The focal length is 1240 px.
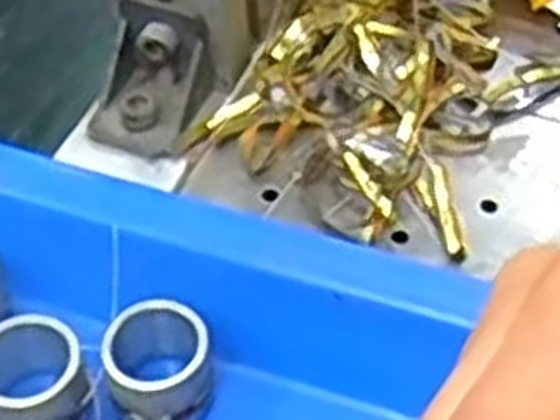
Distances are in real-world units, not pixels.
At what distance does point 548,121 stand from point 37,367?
0.167m

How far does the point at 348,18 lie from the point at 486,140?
0.060m

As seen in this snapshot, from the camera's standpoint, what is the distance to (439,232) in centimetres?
34.2

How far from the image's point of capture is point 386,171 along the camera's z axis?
345 millimetres

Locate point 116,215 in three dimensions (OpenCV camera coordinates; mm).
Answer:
(-40, 1, 312)

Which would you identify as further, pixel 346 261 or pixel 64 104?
pixel 64 104

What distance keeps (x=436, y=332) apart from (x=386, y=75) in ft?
0.376

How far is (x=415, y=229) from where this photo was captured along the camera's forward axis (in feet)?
1.146

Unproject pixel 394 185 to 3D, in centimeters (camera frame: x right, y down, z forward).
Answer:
(3.2, -0.7, 34.1)

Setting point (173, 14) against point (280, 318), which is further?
point (173, 14)

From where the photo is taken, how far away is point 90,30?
405 millimetres

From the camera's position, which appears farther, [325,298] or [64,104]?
[64,104]

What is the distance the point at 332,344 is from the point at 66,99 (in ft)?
0.430

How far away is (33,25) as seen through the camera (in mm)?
413

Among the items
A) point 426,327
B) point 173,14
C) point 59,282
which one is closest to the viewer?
point 426,327

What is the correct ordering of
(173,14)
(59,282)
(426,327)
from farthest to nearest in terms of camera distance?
(173,14) > (59,282) > (426,327)

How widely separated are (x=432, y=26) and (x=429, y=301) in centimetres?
11.9

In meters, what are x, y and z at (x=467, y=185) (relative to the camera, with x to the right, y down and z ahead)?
(0.054, -0.007, 0.356)

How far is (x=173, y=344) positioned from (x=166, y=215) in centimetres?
3.3

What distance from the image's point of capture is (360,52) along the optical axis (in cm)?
38.4

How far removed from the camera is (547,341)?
0.169 m

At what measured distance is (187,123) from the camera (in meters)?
0.372

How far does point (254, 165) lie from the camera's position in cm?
36.5
